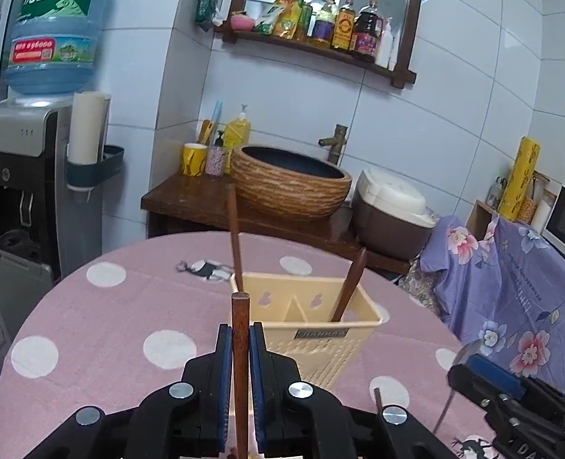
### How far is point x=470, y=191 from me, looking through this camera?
About 120.9 centimeters

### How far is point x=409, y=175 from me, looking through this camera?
About 120.3 centimeters

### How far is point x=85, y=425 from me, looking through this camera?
About 5.1 centimeters

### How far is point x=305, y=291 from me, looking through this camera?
About 31.6 centimeters

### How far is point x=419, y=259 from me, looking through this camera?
About 83.8 centimeters

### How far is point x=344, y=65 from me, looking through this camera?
About 103.3 centimeters

